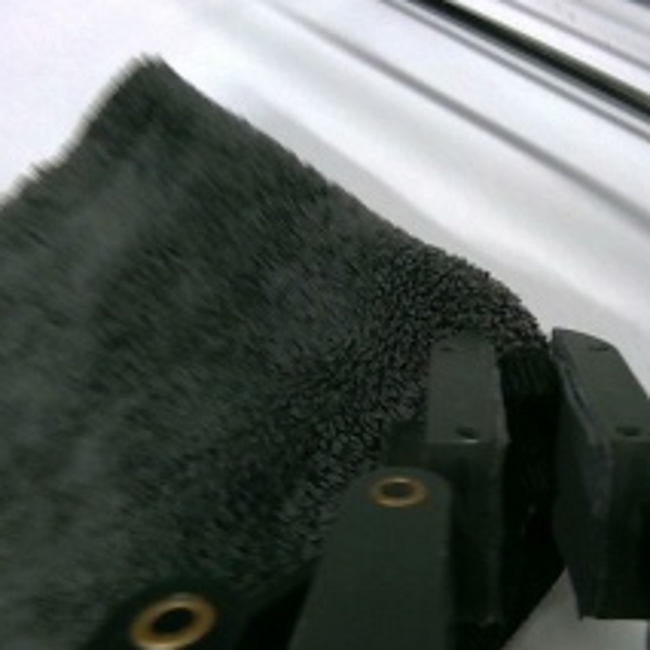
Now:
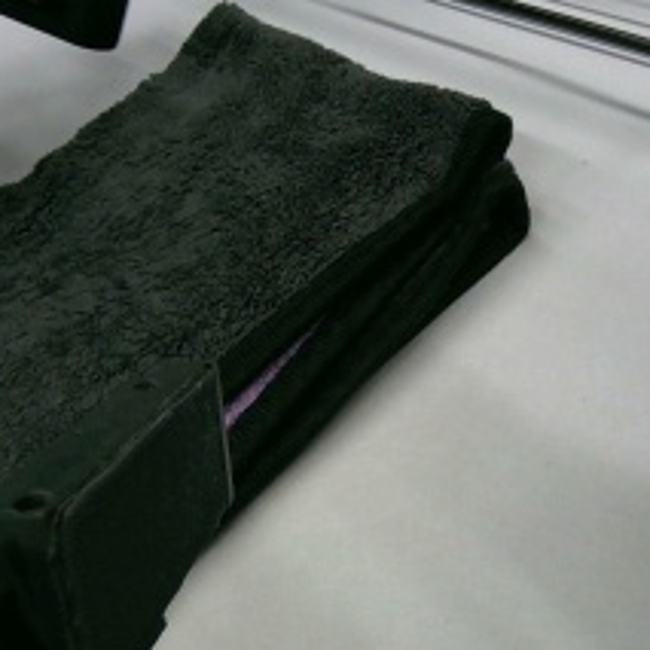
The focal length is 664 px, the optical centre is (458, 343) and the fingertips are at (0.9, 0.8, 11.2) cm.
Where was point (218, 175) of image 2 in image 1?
[127, 405]
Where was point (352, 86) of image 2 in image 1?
[338, 245]
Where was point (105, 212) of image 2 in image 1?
out of view
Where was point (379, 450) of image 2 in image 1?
out of view
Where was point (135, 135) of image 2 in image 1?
[7, 301]
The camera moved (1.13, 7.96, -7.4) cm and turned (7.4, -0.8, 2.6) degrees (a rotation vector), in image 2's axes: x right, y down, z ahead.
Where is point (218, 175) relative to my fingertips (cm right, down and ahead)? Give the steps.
In image 1: (127, 405)
Lens distortion: small
With the camera's turn undone = (127, 405) rotated by (-7.4, 0.8, -2.6) degrees = (136, 507)
Disparity in y = 507 - 175 = 332 px
Pixels from centre = 507 - 343 = 164 px
Depth = (focal length * move down - pixels from centre * move ahead) / disparity = (664 * 7.96 - 164 * (-7.4)) / 332 = (5285.44 - (-1213.6)) / 332 = 6499.04 / 332 = 19.6 cm
Right of the camera = (x - centre x) * depth / focal length = (218 - 458) * 19.6 / 664 = -7.1 cm
Down from the camera = (y - centre y) * depth / focal length = (175 - 343) * 19.6 / 664 = -5.0 cm
From the fingertips = (right, down, depth) - fingertips = (-7.1, -5.0, 19.6) - (0.9, 0.8, 11.2) = (-8.0, -5.8, 8.4) cm
If I closed now, would that point be between the fingertips? no
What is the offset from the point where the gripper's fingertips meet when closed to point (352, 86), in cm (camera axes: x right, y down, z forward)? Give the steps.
In image 1: (338, 245)
Lens distortion: small
With the camera's turn undone = (338, 245) rotated by (-7.4, 0.8, -2.6) degrees = (346, 337)
Disparity in y = 337 - 86 = 251 px
Pixels from centre = 337 - 343 = -6 px
Depth = (focal length * move down - pixels from centre * move ahead) / disparity = (664 * 7.96 - (-6) * (-7.4)) / 251 = (5285.44 - 44.4) / 251 = 5241.04 / 251 = 20.9 cm
Right of the camera = (x - centre x) * depth / focal length = (352 - 458) * 20.9 / 664 = -3.3 cm
Down from the camera = (y - centre y) * depth / focal length = (86 - 343) * 20.9 / 664 = -8.1 cm
From the fingertips = (right, down, depth) - fingertips = (-3.3, -8.1, 20.9) - (0.9, 0.8, 11.2) = (-4.2, -8.9, 9.7) cm
If I closed now, would that point be between the fingertips? no
